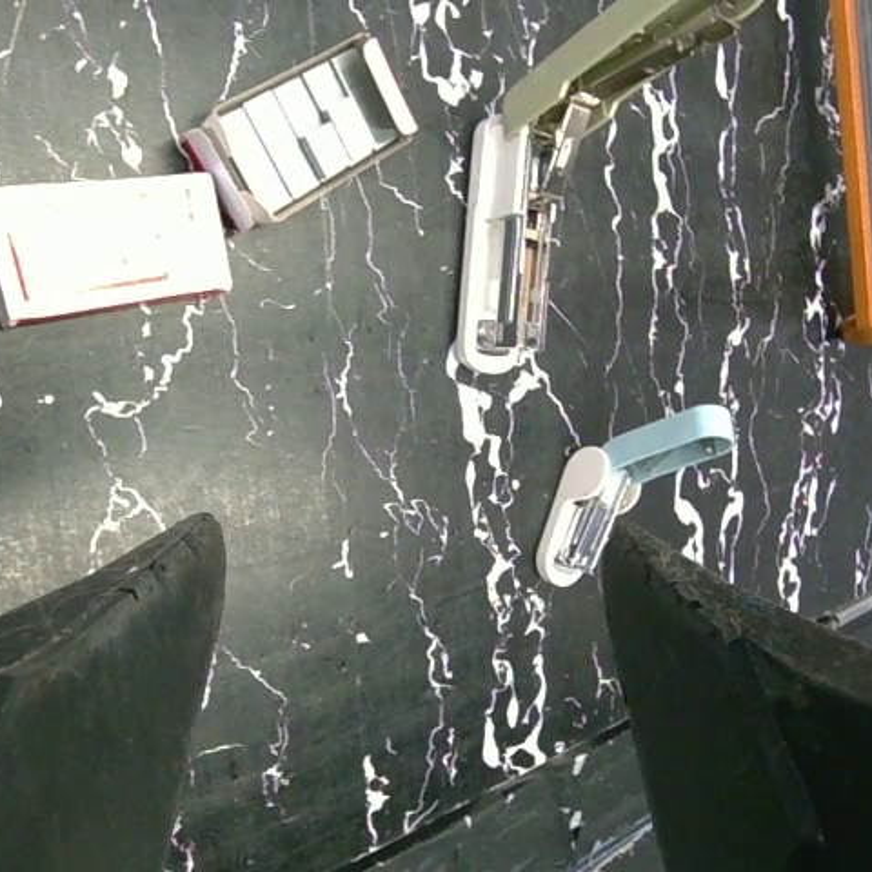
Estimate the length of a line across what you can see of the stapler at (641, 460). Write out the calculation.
Real size: about 10.3 cm
Endpoints: (536, 553), (705, 405)
Size in the image = sqrt((705 - 536)^2 + (553 - 405)^2) = 225 px
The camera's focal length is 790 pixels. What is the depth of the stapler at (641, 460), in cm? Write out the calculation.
Distance from the camera = focal length * real size / size in the image = 790 * 10.3 / 225 = 36.2 cm
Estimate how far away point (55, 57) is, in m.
0.233
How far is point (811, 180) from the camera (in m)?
0.473
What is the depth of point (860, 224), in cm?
46.7
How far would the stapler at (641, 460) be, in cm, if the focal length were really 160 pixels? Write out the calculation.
Distance from the camera = focal length * real size / size in the image = 160 * 10.3 / 225 = 7.3 cm
